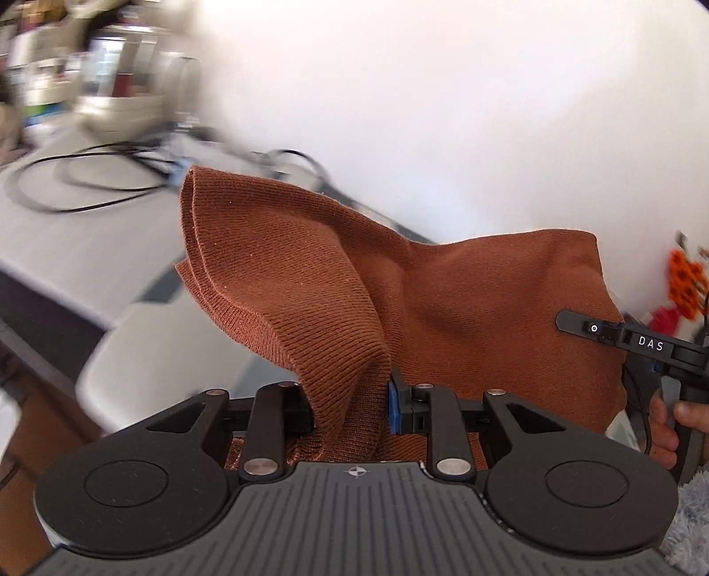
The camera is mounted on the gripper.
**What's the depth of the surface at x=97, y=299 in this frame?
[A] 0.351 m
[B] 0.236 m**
B

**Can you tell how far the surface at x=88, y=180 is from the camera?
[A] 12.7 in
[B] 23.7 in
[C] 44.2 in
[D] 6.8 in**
A

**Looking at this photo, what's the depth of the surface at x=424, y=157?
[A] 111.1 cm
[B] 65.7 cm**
B

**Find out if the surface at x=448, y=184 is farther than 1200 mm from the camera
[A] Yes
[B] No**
B

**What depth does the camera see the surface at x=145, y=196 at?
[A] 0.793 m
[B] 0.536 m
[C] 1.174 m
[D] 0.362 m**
D

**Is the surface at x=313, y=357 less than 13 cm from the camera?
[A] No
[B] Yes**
B

